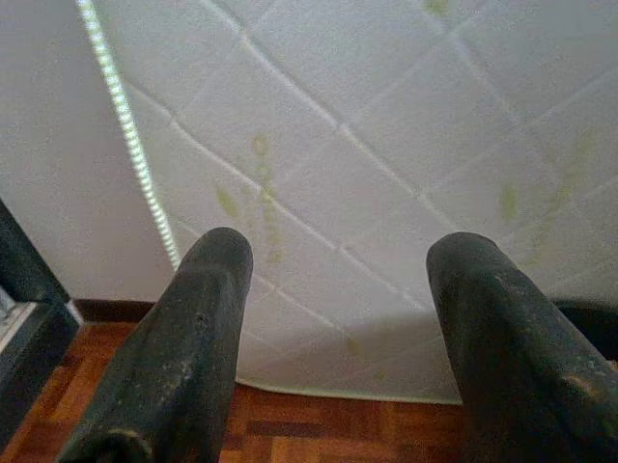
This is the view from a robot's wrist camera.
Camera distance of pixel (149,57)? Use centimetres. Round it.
about 33 cm
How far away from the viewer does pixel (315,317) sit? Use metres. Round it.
about 0.55 m
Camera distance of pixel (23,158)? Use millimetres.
about 574 mm
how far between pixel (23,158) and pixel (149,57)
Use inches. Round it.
about 15 in
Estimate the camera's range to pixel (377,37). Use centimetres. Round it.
about 31 cm
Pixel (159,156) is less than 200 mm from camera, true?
no
